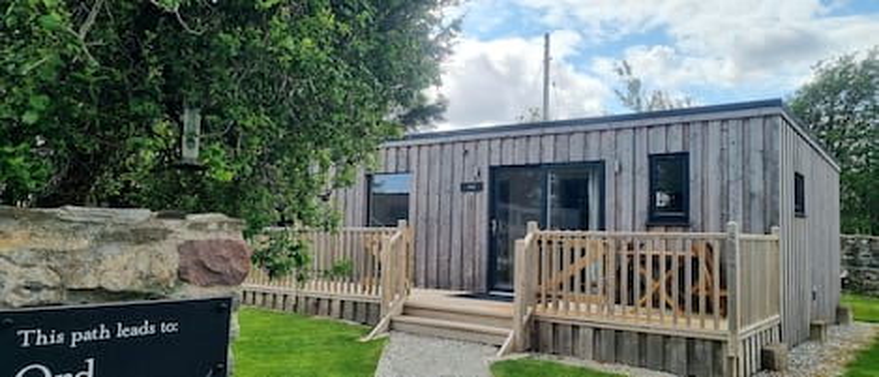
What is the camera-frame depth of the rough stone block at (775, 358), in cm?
607.4
